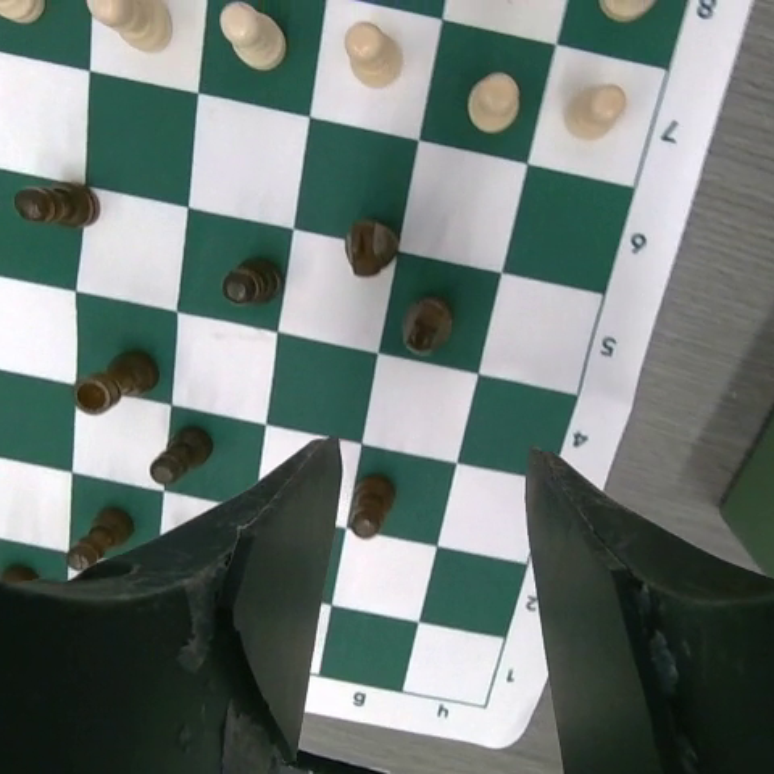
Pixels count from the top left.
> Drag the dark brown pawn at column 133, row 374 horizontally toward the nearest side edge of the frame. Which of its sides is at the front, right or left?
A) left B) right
A
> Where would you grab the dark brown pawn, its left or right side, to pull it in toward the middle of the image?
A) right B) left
A
